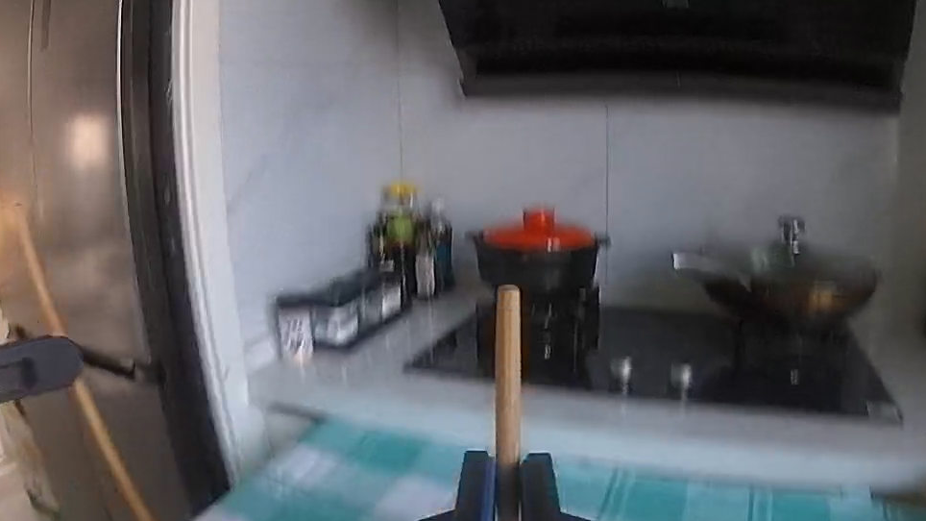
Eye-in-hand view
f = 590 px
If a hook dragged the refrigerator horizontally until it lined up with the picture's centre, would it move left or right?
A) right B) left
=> A) right
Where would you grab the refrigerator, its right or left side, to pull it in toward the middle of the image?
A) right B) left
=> A) right
